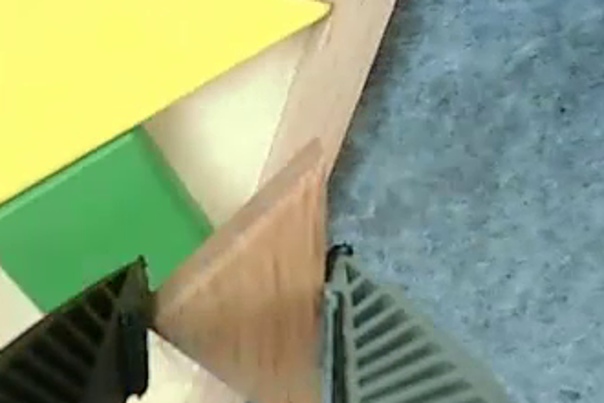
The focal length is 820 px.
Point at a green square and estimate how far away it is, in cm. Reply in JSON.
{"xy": [94, 217], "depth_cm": 14.6}
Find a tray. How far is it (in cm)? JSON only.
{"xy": [354, 39], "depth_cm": 13.4}
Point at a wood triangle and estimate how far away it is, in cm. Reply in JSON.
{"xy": [260, 323], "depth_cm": 12.1}
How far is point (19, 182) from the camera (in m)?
0.14
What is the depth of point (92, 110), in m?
0.14
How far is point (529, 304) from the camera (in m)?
0.17
